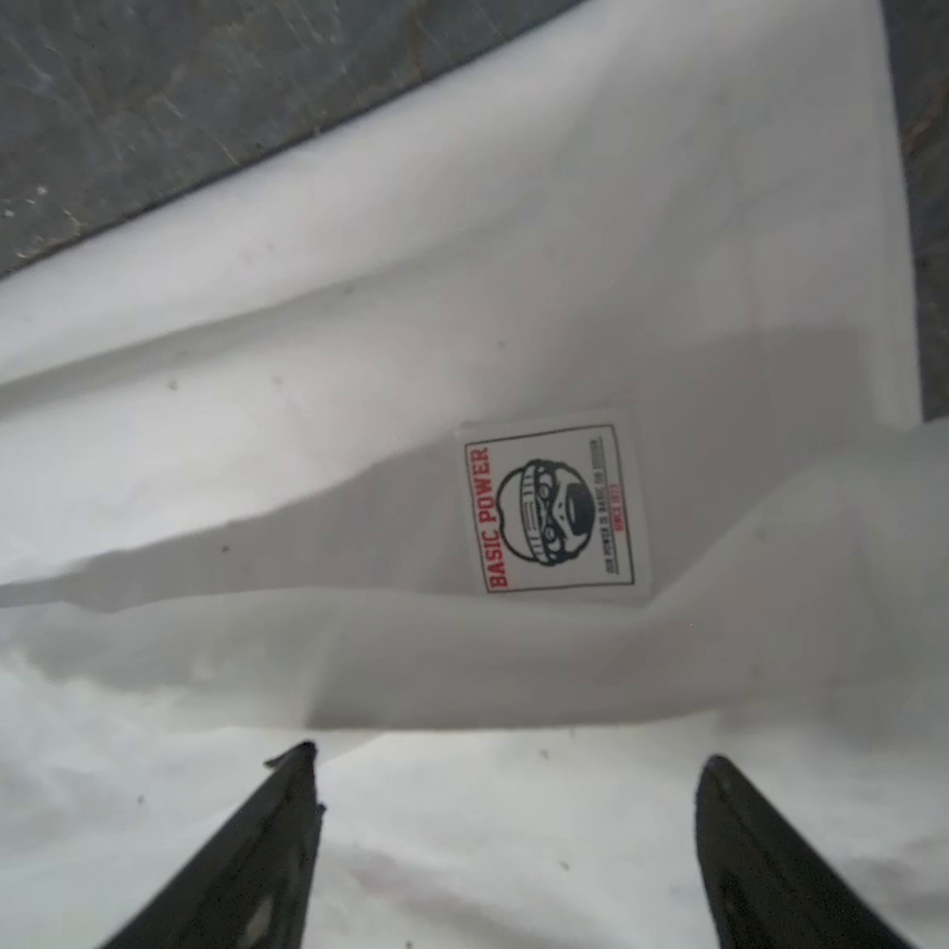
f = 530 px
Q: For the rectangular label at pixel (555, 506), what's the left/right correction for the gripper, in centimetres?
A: 1.1 centimetres right, more or less.
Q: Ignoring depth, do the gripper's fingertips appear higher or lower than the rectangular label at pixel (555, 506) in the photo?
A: The gripper's fingertips are lower in the photo.
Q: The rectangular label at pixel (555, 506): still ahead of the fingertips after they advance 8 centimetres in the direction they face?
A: Nope
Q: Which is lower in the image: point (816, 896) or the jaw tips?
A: In the image, point (816, 896) appears lower than the jaw tips.
